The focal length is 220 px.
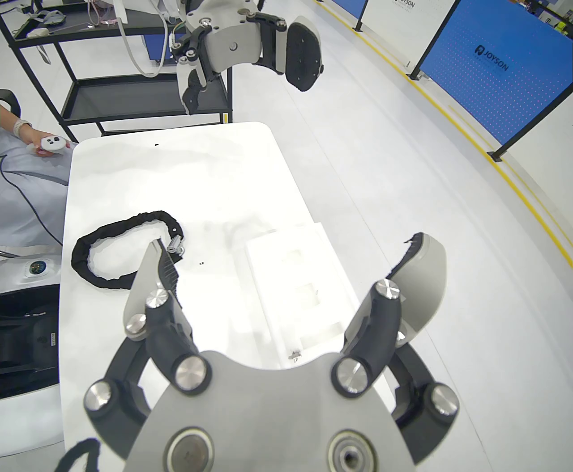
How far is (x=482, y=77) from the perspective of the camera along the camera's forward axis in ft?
6.114

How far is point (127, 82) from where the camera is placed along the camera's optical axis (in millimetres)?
1063

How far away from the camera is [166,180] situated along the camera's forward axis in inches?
22.86

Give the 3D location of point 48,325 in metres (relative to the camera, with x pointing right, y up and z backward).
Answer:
(-0.741, -0.319, -0.632)

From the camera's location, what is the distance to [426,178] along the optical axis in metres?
1.653

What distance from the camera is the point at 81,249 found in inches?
17.27

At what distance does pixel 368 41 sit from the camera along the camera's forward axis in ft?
9.174

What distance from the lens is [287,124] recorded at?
1.689m

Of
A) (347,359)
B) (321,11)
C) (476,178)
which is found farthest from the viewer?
(321,11)

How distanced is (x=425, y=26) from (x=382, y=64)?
0.574m

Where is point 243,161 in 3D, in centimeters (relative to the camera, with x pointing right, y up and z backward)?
(-10.7, 19.8, -65.0)

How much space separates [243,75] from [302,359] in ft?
7.457

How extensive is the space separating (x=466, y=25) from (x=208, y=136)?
9.496ft

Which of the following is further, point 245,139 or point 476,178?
point 476,178

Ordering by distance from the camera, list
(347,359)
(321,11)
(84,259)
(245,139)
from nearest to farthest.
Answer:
1. (347,359)
2. (84,259)
3. (245,139)
4. (321,11)

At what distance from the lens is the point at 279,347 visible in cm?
40.6

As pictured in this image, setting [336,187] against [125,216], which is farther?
[336,187]

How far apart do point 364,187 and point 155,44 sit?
2.073 metres

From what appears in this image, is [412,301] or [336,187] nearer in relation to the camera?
[412,301]

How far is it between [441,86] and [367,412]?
10.783 feet

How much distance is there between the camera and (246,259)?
0.514 m

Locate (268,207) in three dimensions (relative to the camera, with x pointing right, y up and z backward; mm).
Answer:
(-30, 53, -591)

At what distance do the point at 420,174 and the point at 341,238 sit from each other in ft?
3.273
